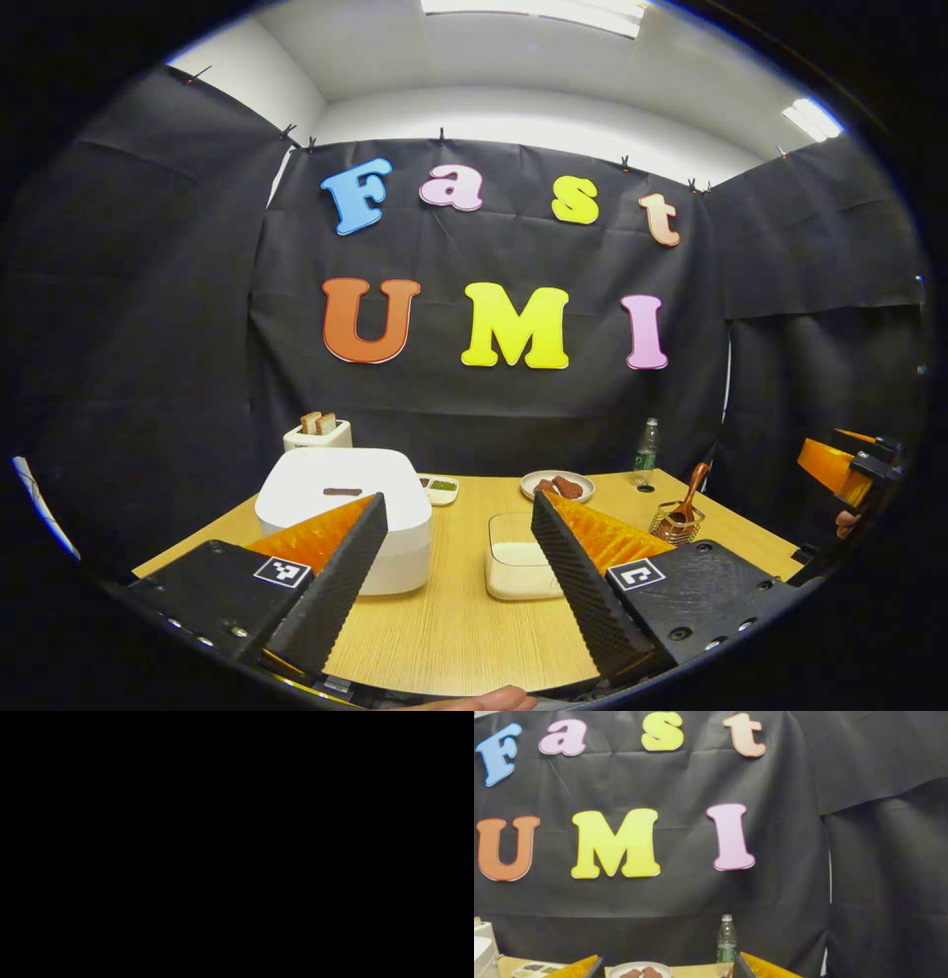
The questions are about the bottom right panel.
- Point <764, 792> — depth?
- It's roughly 1143 mm from the lens.
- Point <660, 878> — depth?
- It's roughly 986 mm from the lens.
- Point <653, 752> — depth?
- It's roughly 1112 mm from the lens.
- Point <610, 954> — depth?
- It's roughly 868 mm from the lens.
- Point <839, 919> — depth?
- It's roughly 1023 mm from the lens.
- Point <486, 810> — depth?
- It's roughly 798 mm from the lens.
